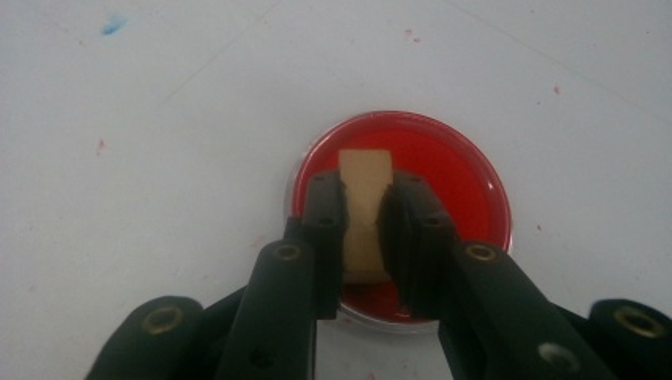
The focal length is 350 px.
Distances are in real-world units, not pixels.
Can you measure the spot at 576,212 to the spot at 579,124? 45 mm
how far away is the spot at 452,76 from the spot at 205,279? 136 mm
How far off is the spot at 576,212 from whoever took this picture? 140 mm
